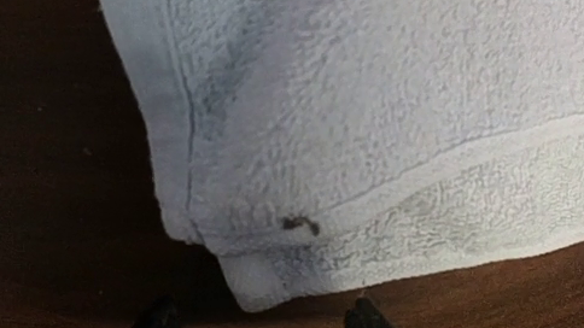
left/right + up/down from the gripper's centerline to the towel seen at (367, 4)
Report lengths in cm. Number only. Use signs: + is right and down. [2.2, -7.2]
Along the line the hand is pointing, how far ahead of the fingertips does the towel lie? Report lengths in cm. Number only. 2.3
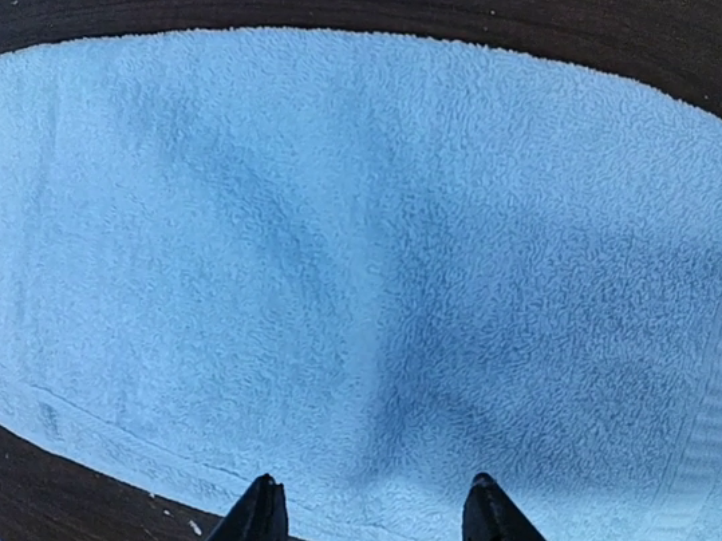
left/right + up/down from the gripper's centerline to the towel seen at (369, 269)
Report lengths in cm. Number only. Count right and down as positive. [-0.1, -2.9]
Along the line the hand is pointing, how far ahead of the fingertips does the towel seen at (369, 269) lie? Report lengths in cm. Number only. 5.9
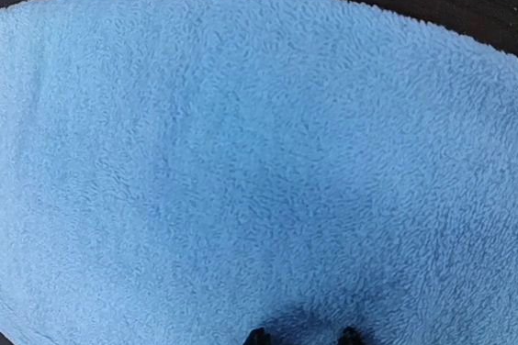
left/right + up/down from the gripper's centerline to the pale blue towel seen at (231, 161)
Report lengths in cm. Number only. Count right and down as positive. [-2.0, -5.7]
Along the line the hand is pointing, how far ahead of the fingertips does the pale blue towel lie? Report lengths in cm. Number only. 1.5
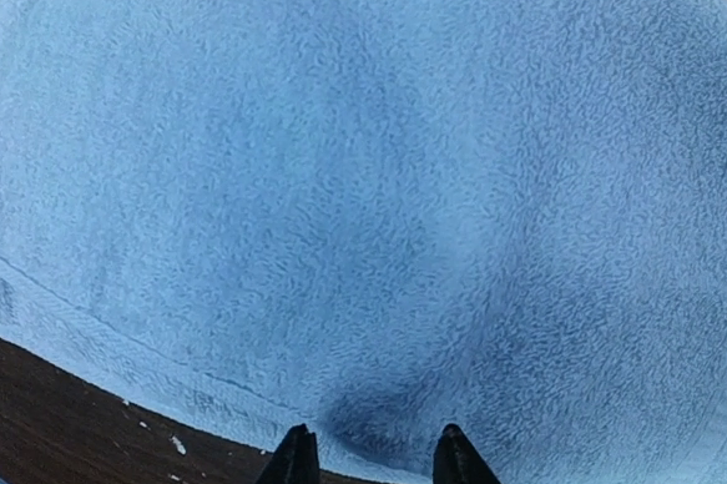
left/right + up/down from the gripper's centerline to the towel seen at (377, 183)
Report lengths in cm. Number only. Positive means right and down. [0.0, -5.4]
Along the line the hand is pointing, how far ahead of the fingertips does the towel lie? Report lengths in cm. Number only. 3.3
